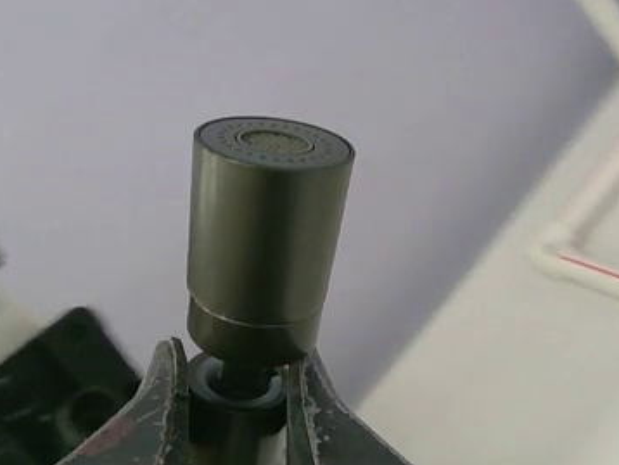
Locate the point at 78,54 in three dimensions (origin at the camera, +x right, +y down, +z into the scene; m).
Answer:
(-0.226, -0.174, 0.657)

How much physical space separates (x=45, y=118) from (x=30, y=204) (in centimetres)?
8.8

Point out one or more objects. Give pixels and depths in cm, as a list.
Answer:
- cylinder [267, 237]: 11.0 cm

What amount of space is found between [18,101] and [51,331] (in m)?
0.466

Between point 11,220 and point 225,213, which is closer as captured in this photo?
point 225,213

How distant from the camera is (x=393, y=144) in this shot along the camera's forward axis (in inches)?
31.13

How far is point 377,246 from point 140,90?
323 millimetres

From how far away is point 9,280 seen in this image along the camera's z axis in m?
0.677

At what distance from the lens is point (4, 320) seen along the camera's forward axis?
0.852 ft

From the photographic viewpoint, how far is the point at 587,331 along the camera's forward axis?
23.43 inches

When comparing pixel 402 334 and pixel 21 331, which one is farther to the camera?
pixel 402 334

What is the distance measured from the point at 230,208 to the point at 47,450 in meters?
0.171

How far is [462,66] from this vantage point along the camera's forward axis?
2.625ft

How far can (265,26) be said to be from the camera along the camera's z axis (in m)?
0.715

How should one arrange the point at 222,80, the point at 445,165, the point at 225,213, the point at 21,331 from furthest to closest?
the point at 445,165, the point at 222,80, the point at 21,331, the point at 225,213

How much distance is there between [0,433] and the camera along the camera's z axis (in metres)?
0.230

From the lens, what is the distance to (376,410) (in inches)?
28.73

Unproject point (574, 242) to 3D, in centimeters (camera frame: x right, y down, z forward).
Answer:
(25.1, 1.0, 65.9)
